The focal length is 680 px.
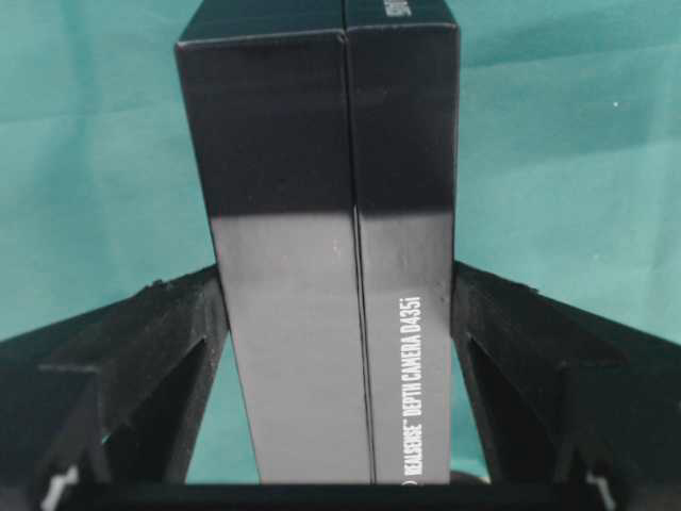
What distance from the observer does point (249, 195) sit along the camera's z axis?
14.1 centimetres

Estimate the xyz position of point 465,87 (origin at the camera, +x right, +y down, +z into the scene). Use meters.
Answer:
(0.058, -0.070, 0.290)

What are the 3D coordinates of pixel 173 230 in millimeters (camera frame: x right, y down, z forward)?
(-72, -9, 312)

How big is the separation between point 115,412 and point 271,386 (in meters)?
0.067

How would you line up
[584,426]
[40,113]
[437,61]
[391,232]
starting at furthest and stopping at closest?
1. [40,113]
2. [391,232]
3. [437,61]
4. [584,426]

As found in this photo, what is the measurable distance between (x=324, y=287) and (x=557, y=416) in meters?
0.065

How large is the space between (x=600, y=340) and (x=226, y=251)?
0.080m

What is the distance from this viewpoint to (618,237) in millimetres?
341

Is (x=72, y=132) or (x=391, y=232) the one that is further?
(x=72, y=132)

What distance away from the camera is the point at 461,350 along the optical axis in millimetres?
156

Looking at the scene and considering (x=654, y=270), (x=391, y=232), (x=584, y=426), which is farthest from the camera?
(x=654, y=270)

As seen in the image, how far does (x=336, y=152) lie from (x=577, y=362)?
0.206 ft

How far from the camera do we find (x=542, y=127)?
11.91 inches

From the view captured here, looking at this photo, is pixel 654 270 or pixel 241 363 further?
pixel 654 270

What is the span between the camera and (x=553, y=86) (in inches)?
11.57

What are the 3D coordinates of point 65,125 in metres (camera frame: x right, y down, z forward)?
(-0.111, -0.053, 0.285)

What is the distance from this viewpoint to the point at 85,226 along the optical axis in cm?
30.7

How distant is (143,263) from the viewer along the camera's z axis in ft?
1.043

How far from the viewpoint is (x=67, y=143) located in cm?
28.8

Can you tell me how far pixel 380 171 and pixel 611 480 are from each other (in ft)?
0.242

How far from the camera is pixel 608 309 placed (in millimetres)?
355

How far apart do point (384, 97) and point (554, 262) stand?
9.28 inches

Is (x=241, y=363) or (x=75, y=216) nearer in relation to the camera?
(x=241, y=363)
